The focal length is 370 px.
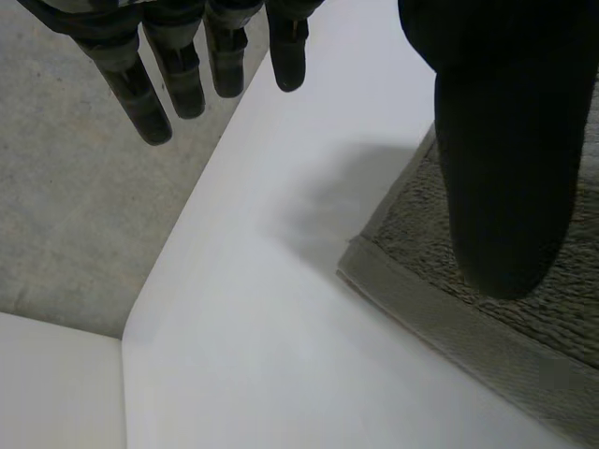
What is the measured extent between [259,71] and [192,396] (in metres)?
0.427

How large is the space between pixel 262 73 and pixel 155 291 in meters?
0.336

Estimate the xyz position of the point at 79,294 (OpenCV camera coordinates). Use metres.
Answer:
(-0.313, 0.094, 0.516)

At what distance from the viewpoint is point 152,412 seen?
357 millimetres

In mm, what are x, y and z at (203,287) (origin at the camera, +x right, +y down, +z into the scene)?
(-100, 62, 378)

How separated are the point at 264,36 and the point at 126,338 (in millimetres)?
473

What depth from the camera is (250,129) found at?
0.470 metres

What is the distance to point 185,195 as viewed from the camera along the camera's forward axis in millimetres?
542

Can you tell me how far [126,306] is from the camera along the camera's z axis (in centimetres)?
54.8

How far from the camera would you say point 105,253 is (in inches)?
20.34

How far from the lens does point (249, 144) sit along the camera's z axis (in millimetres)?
453

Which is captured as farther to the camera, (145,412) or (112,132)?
(112,132)

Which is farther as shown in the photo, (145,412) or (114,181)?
(114,181)

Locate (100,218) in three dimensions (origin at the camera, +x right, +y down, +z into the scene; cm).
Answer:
(-27.4, -1.3, 50.2)

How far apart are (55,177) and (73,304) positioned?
181 mm

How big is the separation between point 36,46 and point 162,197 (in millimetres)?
226

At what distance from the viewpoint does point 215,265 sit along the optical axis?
378 millimetres

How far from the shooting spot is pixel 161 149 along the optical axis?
0.512 metres

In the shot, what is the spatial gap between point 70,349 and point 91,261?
118 mm

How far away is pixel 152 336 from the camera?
436 mm

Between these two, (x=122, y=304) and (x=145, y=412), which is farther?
(x=122, y=304)
